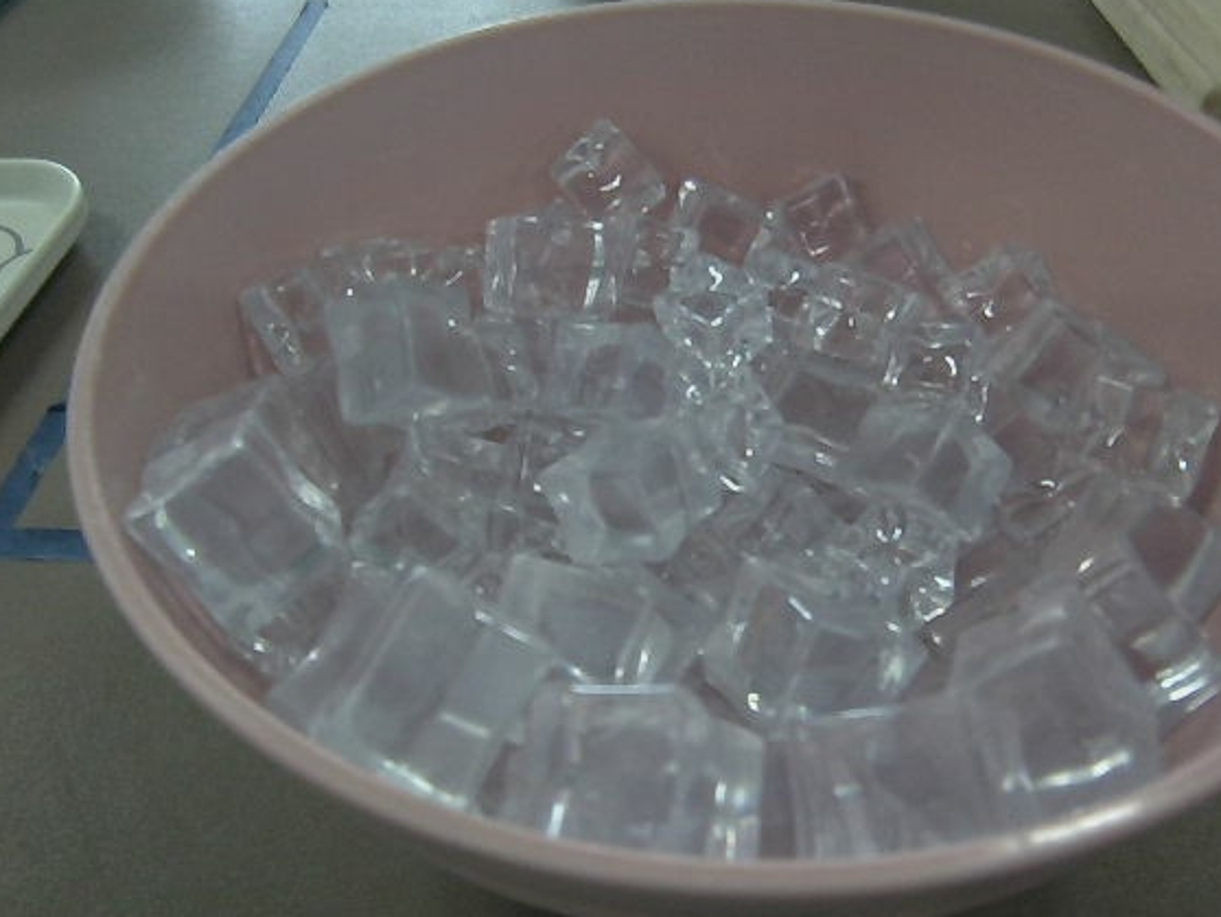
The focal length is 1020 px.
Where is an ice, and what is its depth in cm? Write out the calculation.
Location: (618, 764)
Endpoints: (519, 750), (760, 780)
Size in pixels = sqrt((760 - 519)^2 + (780 - 750)^2) = 243 px
Real size ≈ 3.2 cm
Distance from the camera = focal length * real size / size in pixels = 1020 * 3.2 / 243 = 13.4 cm
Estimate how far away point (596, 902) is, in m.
0.112
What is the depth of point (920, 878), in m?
0.098
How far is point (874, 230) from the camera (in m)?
0.238
